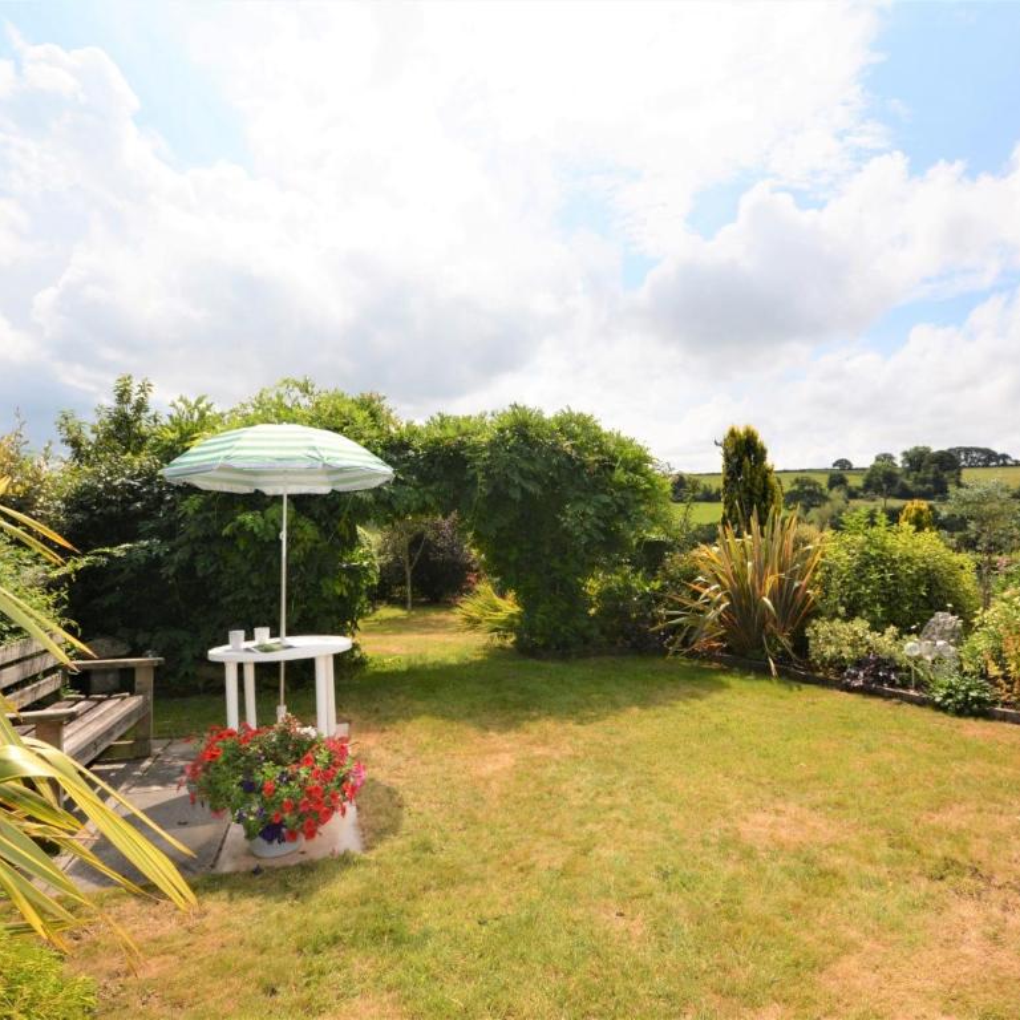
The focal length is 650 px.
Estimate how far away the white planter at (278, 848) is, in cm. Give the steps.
Opposite edges: (248, 845), (300, 850)
Real span ≈ 27.4 cm
Span in pixels = √((300 - 248)² + (850 - 845)²) = 52 px
Depth = focal length × real span / span in pixels = 650 × 27.4 / 52 = 342.5 cm
